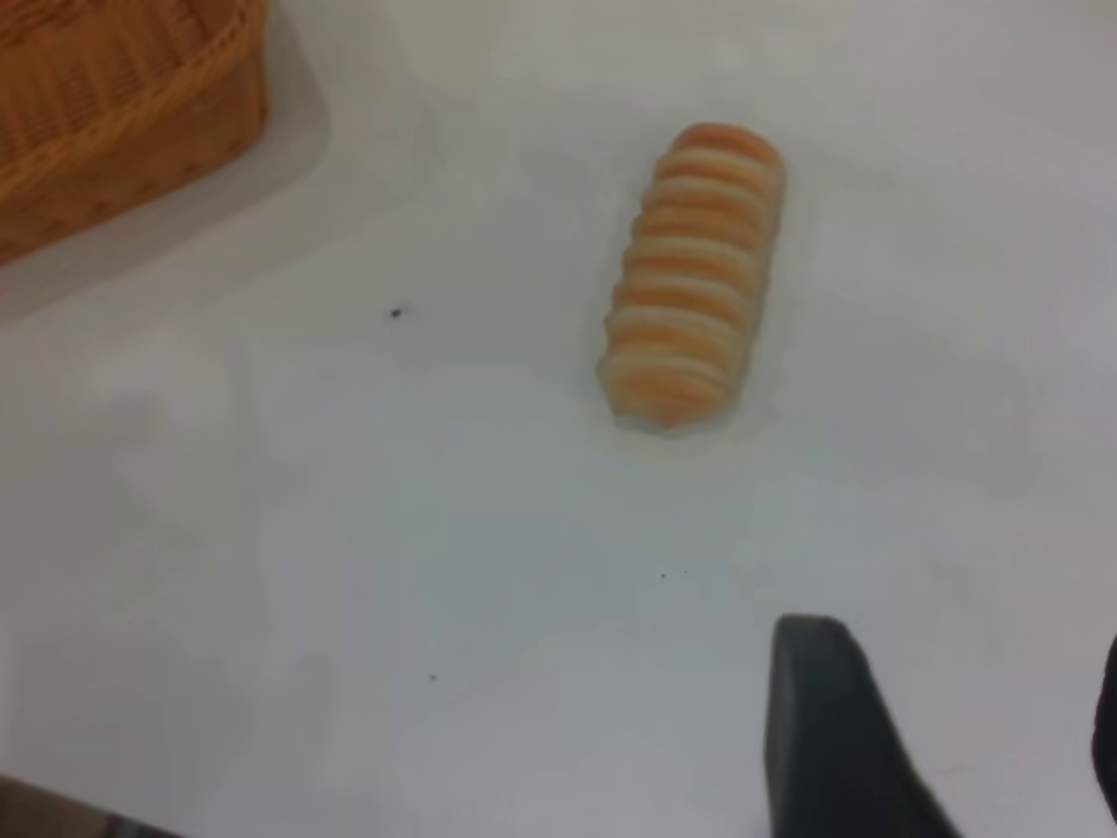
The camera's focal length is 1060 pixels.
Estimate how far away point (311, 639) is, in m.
0.453
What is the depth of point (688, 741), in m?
0.420
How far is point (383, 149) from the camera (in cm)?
54.6
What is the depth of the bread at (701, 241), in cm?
48.7
